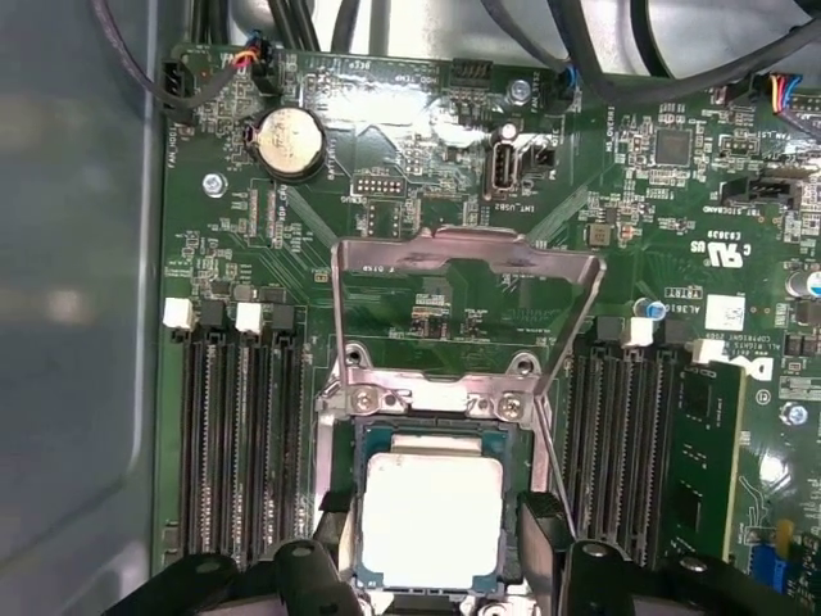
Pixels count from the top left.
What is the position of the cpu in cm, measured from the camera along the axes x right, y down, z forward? 0.8, 6.1, 16.1
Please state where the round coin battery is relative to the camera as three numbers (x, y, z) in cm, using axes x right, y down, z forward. -3.7, -5.3, 15.5
